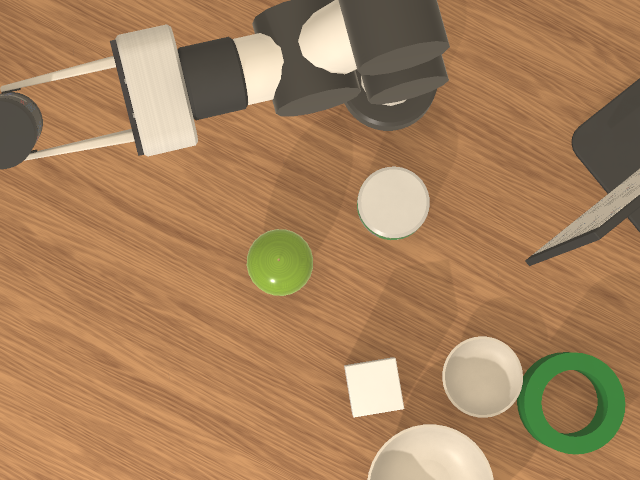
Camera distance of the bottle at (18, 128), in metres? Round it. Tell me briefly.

I'd estimate 1.0 metres.

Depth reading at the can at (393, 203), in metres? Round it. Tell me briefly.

It's 1.3 metres away.

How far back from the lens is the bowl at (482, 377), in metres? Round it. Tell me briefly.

1.3 metres, roughly.

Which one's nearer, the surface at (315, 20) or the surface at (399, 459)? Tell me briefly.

It looks like the surface at (315, 20) is nearer.

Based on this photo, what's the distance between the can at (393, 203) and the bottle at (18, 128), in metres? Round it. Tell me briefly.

0.5 metres or so.

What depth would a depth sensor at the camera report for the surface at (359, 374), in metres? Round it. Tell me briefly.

Estimated at 1.2 metres.

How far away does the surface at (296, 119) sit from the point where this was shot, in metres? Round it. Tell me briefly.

1.3 metres from the camera.

